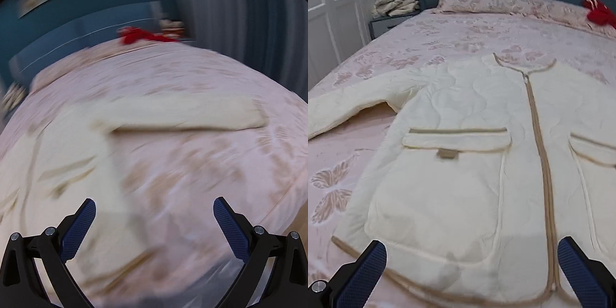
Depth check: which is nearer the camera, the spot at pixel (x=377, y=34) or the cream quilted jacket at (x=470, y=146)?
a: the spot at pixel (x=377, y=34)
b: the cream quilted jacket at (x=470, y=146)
b
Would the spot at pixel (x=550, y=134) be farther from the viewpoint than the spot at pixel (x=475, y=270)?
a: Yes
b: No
a
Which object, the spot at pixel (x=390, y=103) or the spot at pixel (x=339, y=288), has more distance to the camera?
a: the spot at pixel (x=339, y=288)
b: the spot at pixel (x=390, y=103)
b
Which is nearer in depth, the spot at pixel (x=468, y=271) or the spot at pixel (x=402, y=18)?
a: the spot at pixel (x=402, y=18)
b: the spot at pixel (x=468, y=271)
b
